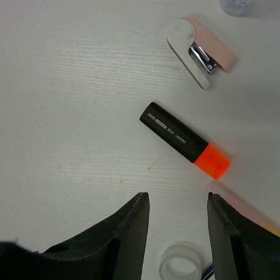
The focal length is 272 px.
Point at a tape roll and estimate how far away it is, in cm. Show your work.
Pixel: (182, 266)
Endpoints: (159, 272), (202, 260)
Apparent span = √((202 - 159)² + (272 - 260)²) = 45 px
Physical span ≈ 5.5 cm
Distance from the camera = focal length · physical span / apparent span = 272 · 5.5 / 45 = 33.2 cm
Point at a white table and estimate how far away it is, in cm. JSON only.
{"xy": [42, 99], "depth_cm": 28.7}
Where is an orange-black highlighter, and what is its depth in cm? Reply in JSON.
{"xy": [185, 140], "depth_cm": 27.7}
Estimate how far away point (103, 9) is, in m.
0.262
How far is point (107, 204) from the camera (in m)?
0.316
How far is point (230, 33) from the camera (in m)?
0.263
